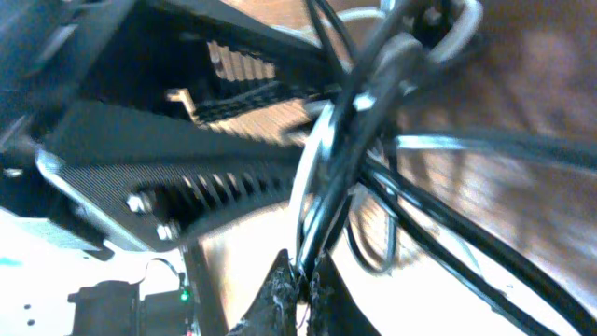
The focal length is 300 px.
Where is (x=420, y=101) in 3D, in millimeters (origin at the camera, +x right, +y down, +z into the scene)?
(53, -28, 128)

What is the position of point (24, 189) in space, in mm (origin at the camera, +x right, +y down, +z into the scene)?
(-71, 6, 79)

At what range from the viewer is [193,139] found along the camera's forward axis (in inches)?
3.08

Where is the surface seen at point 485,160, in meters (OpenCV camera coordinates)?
(0.065, -0.002, 0.104)

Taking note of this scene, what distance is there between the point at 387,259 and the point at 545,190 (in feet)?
0.233

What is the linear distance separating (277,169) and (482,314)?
0.087m

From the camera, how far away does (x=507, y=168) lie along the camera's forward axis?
9.7 cm

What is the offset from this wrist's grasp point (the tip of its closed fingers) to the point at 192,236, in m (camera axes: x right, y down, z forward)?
(-0.035, -0.011, 0.010)

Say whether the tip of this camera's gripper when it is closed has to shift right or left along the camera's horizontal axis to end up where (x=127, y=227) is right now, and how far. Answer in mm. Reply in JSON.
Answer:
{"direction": "left", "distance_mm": 48}

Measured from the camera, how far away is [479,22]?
0.351ft

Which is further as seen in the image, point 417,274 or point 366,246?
point 366,246

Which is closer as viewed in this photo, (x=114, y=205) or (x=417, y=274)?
(x=114, y=205)

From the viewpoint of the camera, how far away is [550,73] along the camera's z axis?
8.8 cm

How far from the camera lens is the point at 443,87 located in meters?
0.118

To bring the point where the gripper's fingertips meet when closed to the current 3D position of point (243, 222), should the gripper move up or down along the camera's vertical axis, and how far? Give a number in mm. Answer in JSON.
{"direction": "down", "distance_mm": 25}

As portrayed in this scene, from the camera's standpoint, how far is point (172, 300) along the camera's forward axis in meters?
0.419

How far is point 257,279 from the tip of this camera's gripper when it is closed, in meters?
0.207

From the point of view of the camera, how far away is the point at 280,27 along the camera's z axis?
0.846 ft

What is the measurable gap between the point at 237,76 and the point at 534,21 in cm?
10.9

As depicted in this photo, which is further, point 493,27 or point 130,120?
point 493,27

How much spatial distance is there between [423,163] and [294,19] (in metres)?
0.167

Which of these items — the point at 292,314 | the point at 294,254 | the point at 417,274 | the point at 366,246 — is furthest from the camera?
the point at 366,246

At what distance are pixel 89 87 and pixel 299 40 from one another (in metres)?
0.073

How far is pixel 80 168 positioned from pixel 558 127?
125 mm

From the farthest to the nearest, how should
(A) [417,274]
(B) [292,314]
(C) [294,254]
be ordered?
(A) [417,274], (C) [294,254], (B) [292,314]

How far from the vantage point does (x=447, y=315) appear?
114mm

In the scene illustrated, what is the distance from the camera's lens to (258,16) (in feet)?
0.999
